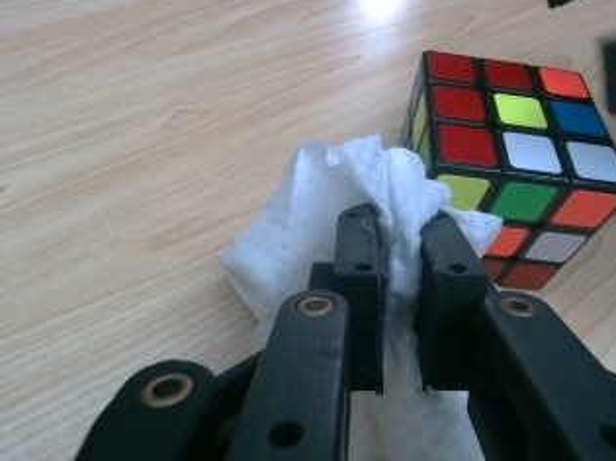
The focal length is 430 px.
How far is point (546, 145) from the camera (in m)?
0.118
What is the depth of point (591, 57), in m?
0.266
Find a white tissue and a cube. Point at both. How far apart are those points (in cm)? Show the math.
White tissue: at (411, 424), depth: about 8.4 cm
Cube: at (505, 133), depth: about 11.9 cm
Difference in the image plane: about 7.3 cm
Depth difference = 11.9 - 8.4 = 3.5 cm
Distance = sqrt(difference in the image plane^2 + depth difference^2) = sqrt(7.3^2 + 3.5^2) = 8.1 cm
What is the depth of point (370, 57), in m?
0.238
